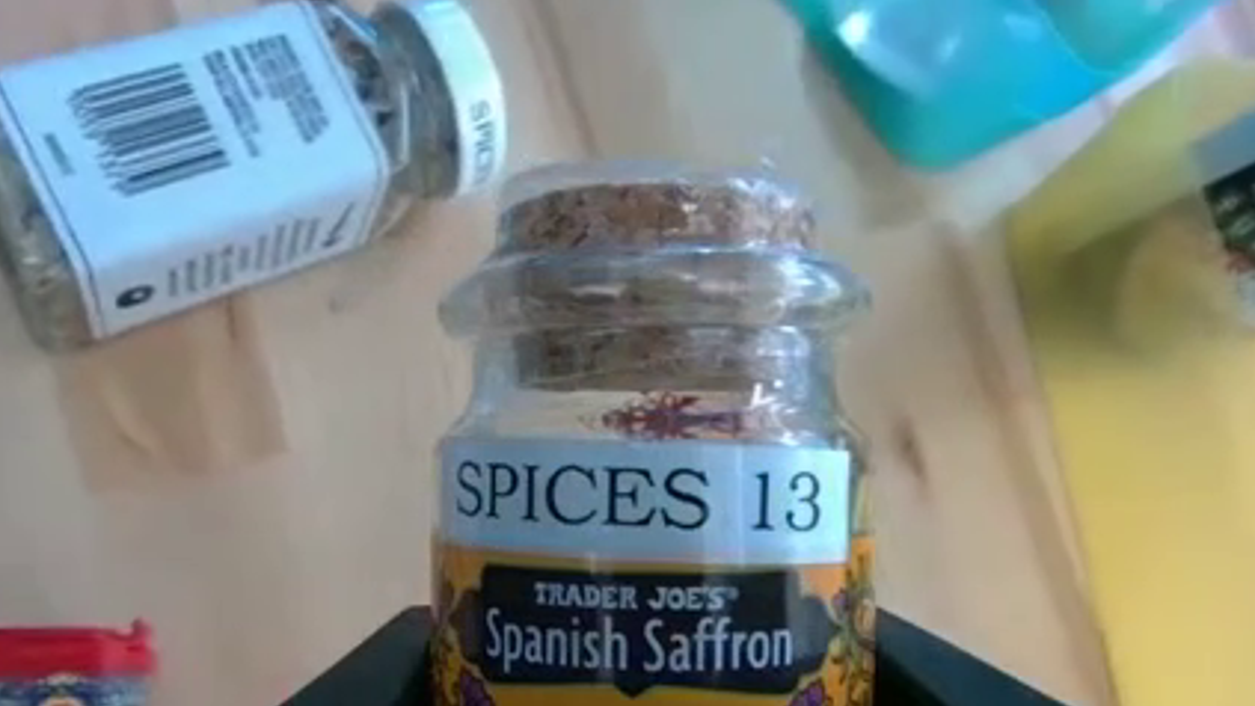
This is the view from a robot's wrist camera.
Query: Could you tell me the width of the label @ <194, 132>? Answer in meters. Roughly is fine. Tell me briefly.
Result: Measured across, the label @ <194, 132> comes to 0.06 m.
Query: The jar @ <657, 618> vs the label @ <194, 132>, which is nearer the lens? Tell me briefly.
Result: Of the jar @ <657, 618> and the label @ <194, 132>, nearest the camera position is the jar.
